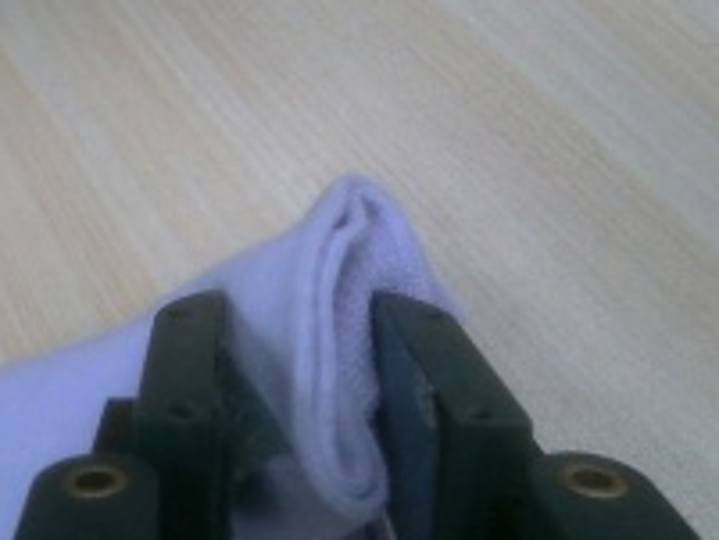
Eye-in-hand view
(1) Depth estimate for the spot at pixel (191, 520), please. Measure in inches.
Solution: about 2.7in
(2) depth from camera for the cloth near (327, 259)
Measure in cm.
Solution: about 9.9cm
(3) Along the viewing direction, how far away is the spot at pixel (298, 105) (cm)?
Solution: about 16.2cm
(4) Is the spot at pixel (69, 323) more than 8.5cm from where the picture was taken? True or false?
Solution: true
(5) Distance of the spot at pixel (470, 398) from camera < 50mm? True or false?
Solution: false
